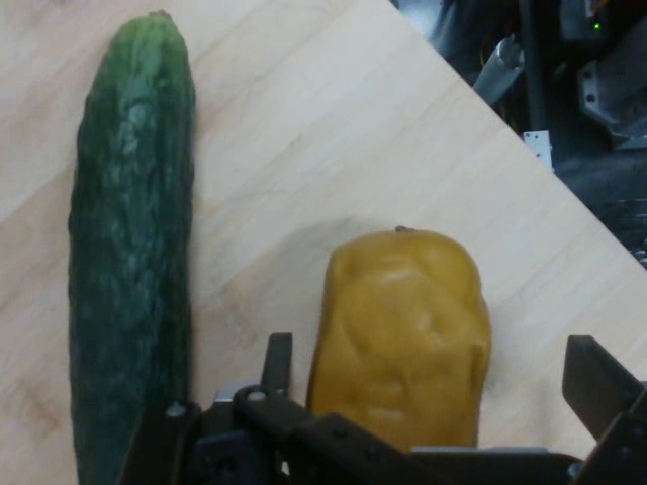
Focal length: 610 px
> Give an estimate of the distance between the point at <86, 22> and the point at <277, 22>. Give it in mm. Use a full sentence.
The actual distance between the point at <86, 22> and the point at <277, 22> is close to 73 millimeters.
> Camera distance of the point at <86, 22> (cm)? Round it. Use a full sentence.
Measured from the camera, the point at <86, 22> is 24 centimeters away.
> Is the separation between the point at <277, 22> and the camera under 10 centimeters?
No.
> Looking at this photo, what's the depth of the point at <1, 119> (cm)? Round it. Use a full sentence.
Measured from the camera, the point at <1, 119> is 23 centimeters away.
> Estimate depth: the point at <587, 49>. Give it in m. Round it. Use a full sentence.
In camera coordinates, the point at <587, 49> has a depth of 0.54 meters.
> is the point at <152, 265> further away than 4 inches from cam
Yes.
